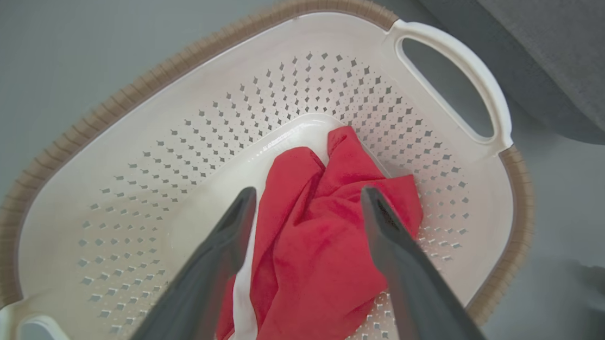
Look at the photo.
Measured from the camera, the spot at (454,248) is 18.9 centimetres away.
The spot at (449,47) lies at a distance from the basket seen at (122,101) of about 20.5 centimetres.
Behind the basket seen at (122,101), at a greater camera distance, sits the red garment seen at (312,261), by 4.7 centimetres.
